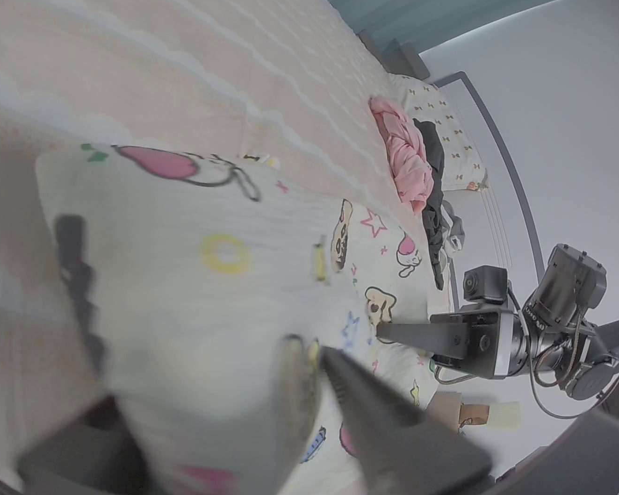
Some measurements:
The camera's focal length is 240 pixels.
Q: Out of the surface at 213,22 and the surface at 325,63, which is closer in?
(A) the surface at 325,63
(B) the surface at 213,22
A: B
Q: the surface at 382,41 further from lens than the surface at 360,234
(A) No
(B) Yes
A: B
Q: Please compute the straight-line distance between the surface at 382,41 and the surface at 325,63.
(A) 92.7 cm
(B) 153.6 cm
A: B
